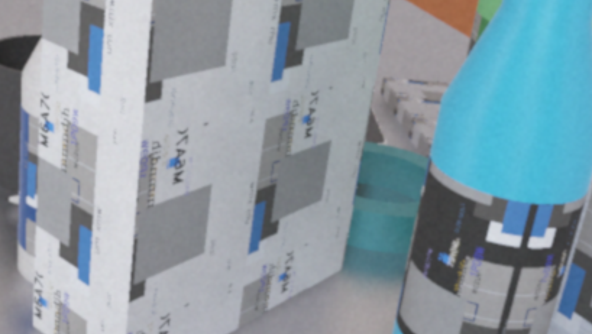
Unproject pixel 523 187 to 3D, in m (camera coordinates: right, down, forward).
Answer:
(0.080, 0.007, 0.300)

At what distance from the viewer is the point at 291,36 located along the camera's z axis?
1.164 feet

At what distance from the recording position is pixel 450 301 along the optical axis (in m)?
0.325

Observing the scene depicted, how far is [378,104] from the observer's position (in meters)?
0.736

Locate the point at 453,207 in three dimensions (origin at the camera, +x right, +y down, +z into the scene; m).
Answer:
(0.058, 0.015, 0.315)

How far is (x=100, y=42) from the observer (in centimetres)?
30.6

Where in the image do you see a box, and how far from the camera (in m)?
(201,88), 0.321 m

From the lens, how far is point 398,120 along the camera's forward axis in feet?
2.310

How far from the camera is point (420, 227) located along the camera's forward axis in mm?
335

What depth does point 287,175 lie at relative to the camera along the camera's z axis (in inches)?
15.40

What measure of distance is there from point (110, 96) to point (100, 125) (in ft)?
0.047

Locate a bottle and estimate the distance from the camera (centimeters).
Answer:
(510, 165), 29.8 centimeters

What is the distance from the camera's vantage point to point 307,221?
42.1 centimetres
